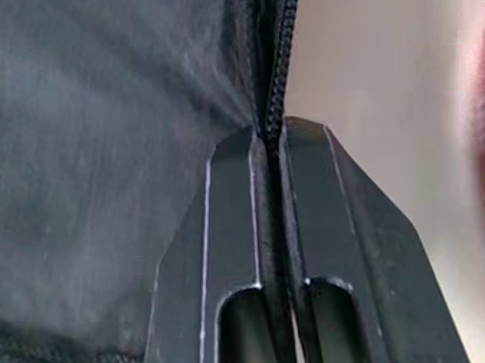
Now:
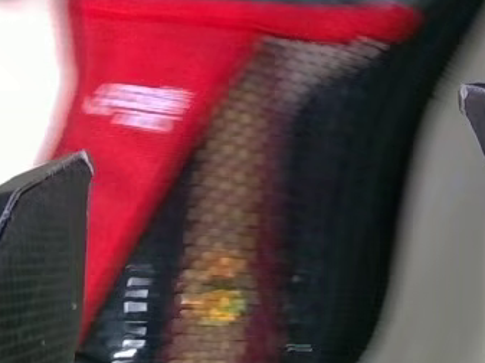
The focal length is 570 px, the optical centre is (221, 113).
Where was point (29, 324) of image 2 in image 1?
on the gripper
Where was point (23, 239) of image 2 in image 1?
on the gripper
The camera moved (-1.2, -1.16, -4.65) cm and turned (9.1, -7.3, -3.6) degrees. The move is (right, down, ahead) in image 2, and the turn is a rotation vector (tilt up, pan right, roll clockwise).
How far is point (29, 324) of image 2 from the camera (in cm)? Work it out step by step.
Same point in image 1: it moves with the camera, so can't triangulate
Depth ≈ 7.2 cm
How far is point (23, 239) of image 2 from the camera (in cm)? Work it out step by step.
Same point in image 1: it moves with the camera, so can't triangulate
Depth ≈ 7.5 cm
